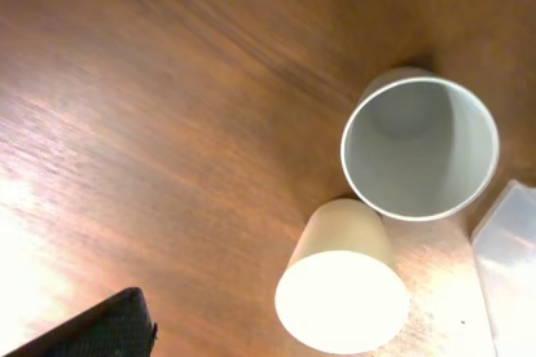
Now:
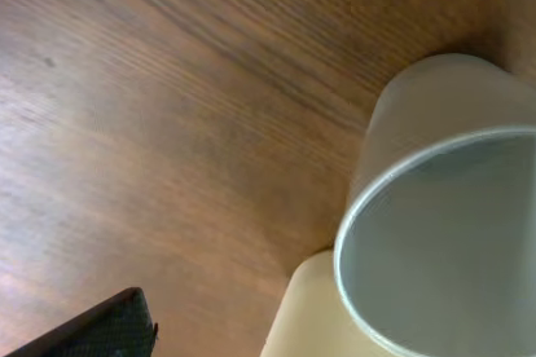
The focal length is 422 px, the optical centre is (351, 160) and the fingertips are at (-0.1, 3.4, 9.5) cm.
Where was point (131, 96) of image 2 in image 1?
[216, 96]
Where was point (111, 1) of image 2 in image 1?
[212, 41]
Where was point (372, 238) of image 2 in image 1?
[359, 170]
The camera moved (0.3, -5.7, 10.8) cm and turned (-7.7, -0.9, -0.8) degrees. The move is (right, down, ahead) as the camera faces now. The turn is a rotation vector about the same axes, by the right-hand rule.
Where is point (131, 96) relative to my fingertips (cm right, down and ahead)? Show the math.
Match in image 1: (216, 96)
Lens distortion: small
With the camera's turn undone = (216, 96) rotated by (7.7, 0.9, 0.8) degrees = (221, 35)
Shift in x = 221 - 131 = 90 px
Pixels from centre = 221 - 351 = -130 px
Depth = (focal length * move right - pixels from centre * move ahead) / shift = (422 * 0.3 - (-130) * 10.8) / 90 = (126.6 - (-1404)) / 90 = 1530.6 / 90 = 17.0 cm
Right of the camera = (x - centre x) * depth / focal length = (131 - 351) * 17.0 / 422 = -8.9 cm
Down from the camera = (y - centre y) * depth / focal length = (96 - 160) * 17.0 / 422 = -2.6 cm
Offset = (right, down, depth) - fingertips = (-8.9, -2.6, 17.0) - (-0.1, 3.4, 9.5) = (-8.8, -6.0, 7.5) cm
If I closed now, would that point be between the fingertips? no
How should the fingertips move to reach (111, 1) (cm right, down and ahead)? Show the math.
Match in image 1: (212, 41)
Lens distortion: small
With the camera's turn undone = (212, 41) rotated by (7.7, 0.9, 0.8) degrees = (215, -24)
Shift in x = 215 - 111 = 104 px
Pixels from centre = 215 - 351 = -136 px
Depth = (focal length * move right - pixels from centre * move ahead) / shift = (422 * 0.3 - (-136) * 10.8) / 104 = (126.6 - (-1468.8)) / 104 = 1595.4 / 104 = 15.3 cm
Right of the camera = (x - centre x) * depth / focal length = (111 - 351) * 15.3 / 422 = -8.7 cm
Down from the camera = (y - centre y) * depth / focal length = (1 - 160) * 15.3 / 422 = -5.8 cm
Offset = (right, down, depth) - fingertips = (-8.7, -5.8, 15.3) - (-0.1, 3.4, 9.5) = (-8.6, -9.2, 5.8) cm
If I closed now, would that point be between the fingertips? no
